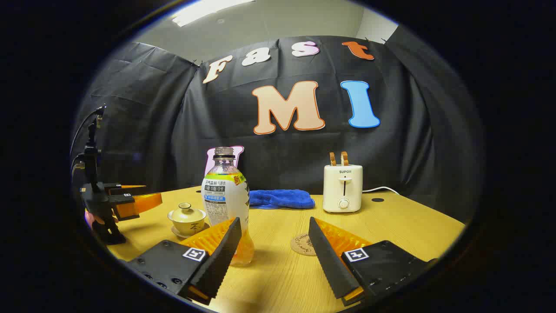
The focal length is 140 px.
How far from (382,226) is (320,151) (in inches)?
19.40

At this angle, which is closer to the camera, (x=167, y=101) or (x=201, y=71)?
(x=167, y=101)

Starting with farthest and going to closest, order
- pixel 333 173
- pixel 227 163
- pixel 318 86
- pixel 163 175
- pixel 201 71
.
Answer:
pixel 201 71, pixel 163 175, pixel 318 86, pixel 333 173, pixel 227 163

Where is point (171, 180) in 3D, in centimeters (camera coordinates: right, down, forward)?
(-98.2, 21.2, 101.7)

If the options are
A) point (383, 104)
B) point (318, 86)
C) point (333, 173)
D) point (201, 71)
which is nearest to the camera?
point (333, 173)

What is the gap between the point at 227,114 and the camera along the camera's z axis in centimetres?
89.0

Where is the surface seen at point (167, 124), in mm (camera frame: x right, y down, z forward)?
(-1031, -373, 964)

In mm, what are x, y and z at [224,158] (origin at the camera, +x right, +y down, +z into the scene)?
(-65, -3, 164)

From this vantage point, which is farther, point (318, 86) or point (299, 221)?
point (318, 86)

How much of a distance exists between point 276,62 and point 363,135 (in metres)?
0.799

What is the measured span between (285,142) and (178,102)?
1241mm

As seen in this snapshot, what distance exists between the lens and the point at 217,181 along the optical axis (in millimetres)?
147

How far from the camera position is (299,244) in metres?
0.235

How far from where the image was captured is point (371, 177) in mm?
556

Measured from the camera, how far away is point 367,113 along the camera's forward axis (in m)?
0.557

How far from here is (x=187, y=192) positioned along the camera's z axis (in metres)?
0.646

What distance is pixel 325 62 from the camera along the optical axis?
64.0 centimetres

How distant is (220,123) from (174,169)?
696 millimetres

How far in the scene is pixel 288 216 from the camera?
40.1 centimetres

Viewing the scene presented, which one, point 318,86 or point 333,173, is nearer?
point 333,173

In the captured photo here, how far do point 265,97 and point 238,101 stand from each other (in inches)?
8.28

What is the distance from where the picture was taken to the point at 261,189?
2.587 ft

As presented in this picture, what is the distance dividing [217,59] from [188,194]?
152.9 centimetres
